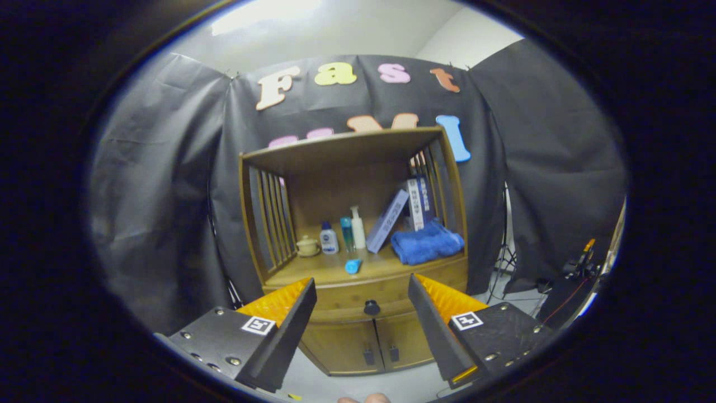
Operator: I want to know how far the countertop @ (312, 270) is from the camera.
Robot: Around 0.498 m.
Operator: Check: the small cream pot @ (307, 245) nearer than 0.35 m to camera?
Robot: no
